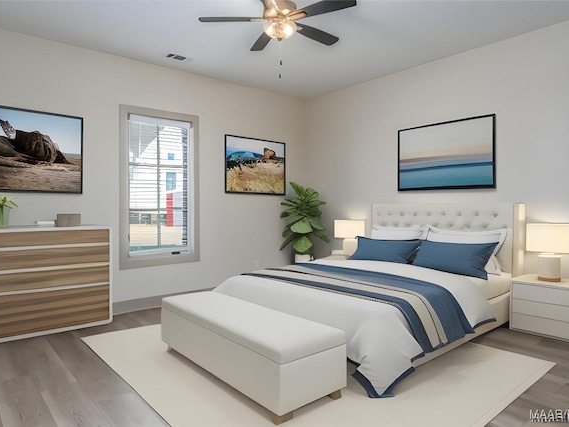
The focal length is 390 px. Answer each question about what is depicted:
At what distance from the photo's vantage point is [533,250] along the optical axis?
12.1ft

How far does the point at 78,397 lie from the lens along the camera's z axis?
2365 mm

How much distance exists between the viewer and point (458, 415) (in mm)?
2183

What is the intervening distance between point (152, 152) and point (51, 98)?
119 cm

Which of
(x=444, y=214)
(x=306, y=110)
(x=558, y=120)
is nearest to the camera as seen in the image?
(x=558, y=120)

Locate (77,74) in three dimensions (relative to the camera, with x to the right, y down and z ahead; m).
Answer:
(-2.18, -1.47, 4.07)

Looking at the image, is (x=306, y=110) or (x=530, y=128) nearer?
(x=530, y=128)

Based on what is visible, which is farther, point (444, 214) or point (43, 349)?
point (444, 214)

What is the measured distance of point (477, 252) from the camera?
365 cm

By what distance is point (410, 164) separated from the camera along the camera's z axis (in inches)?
193

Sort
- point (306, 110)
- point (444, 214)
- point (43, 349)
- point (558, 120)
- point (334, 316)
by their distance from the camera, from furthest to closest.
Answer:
point (306, 110) > point (444, 214) > point (558, 120) > point (43, 349) > point (334, 316)

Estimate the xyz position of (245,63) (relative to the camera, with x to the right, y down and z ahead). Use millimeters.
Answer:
(-463, -1774, 4626)

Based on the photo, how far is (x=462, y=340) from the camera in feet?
10.5

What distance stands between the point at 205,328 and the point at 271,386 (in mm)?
723

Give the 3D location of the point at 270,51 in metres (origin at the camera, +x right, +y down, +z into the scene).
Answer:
(-0.15, -1.76, 4.26)

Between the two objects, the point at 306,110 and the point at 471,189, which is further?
the point at 306,110

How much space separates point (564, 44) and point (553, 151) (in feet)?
3.21

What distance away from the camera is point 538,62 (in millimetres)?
3853

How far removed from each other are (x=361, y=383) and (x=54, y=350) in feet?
8.07

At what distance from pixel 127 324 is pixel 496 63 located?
464cm

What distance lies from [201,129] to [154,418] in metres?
3.67

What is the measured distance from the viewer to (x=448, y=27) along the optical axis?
12.4 ft

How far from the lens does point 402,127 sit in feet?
16.4
